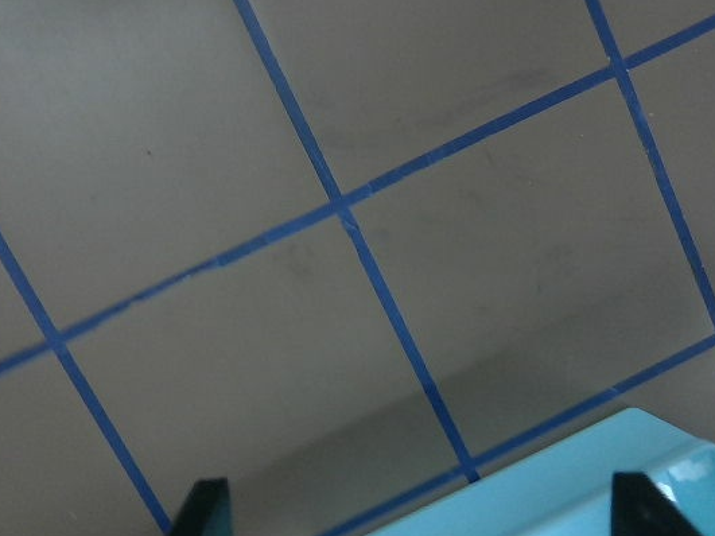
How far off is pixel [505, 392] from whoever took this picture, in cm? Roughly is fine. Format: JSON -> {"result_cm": 51}
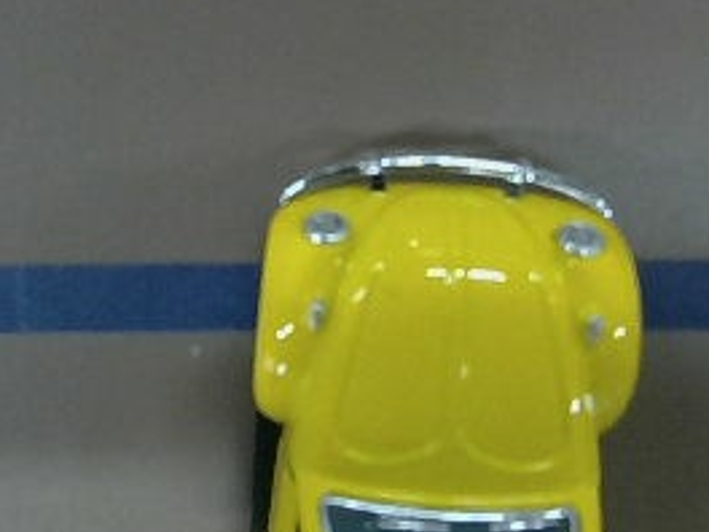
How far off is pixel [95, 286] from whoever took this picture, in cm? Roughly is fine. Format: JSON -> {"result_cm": 17}
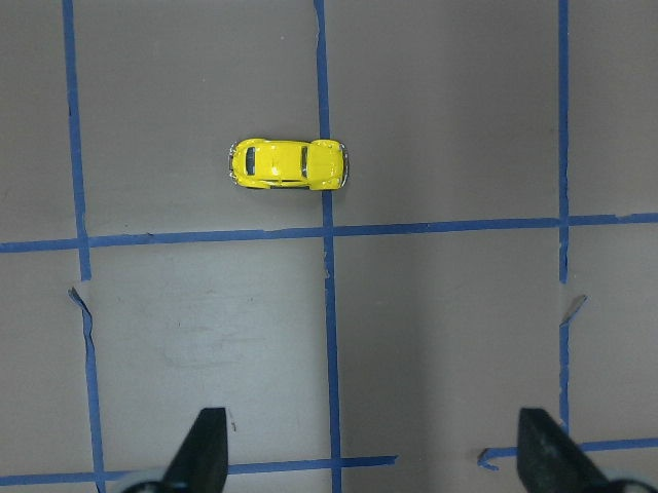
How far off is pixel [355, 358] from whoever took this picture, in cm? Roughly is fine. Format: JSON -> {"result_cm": 48}
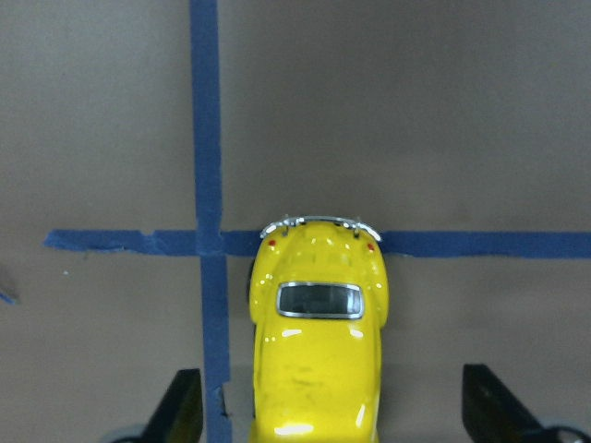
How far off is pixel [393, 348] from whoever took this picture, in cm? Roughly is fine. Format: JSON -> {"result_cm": 16}
